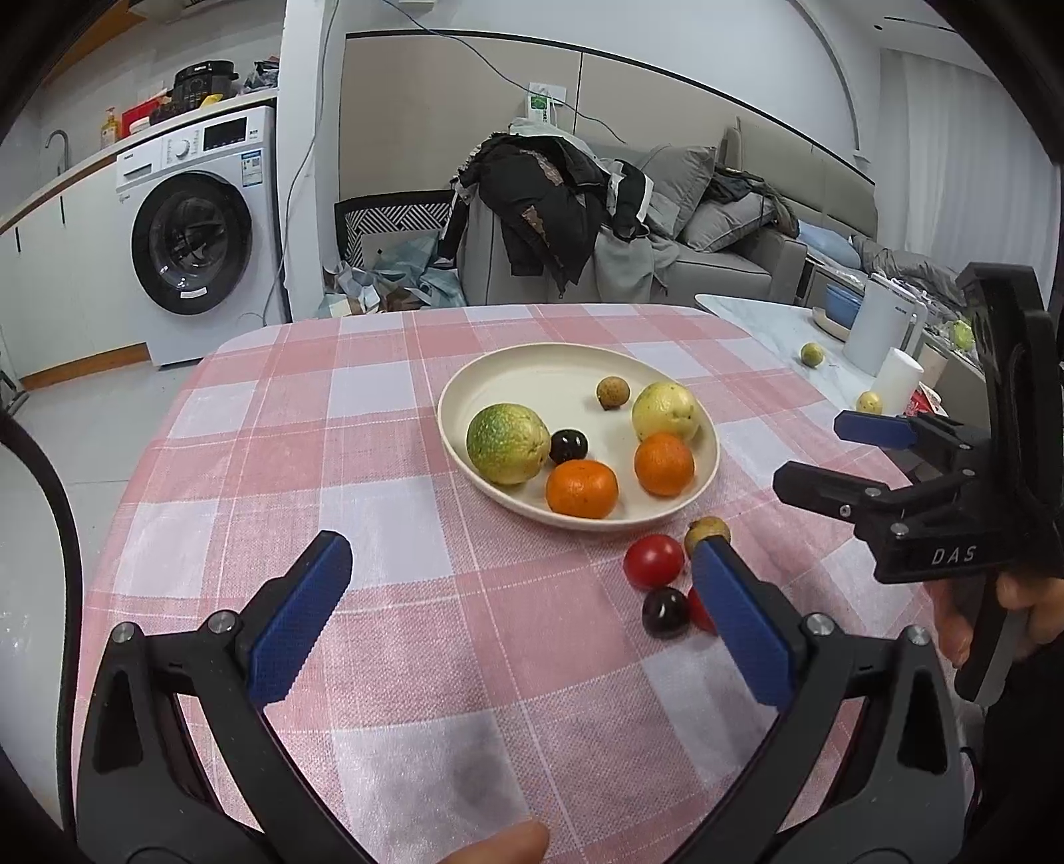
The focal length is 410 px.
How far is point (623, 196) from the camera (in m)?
1.12
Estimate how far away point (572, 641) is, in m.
0.17
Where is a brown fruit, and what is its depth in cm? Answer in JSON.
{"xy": [703, 523], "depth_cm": 20.4}
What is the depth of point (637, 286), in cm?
115.6
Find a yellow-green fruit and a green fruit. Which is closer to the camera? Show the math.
Yellow-green fruit: pixel (666, 406), depth ~ 25.3 cm
Green fruit: pixel (507, 439), depth ~ 21.7 cm
Comparison: 21.7 < 25.3
Answer: green fruit
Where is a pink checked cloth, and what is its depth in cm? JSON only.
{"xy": [485, 673], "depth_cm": 15.5}
